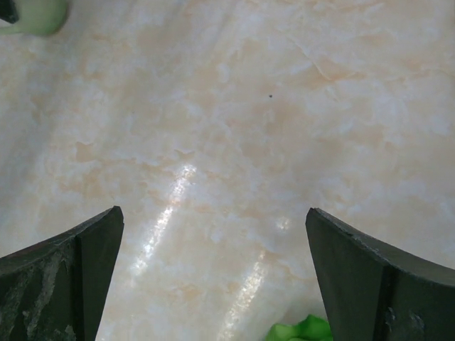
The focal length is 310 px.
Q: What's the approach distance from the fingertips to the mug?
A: Roughly 36.1 cm.
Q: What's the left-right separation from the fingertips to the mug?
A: 24.8 cm left.
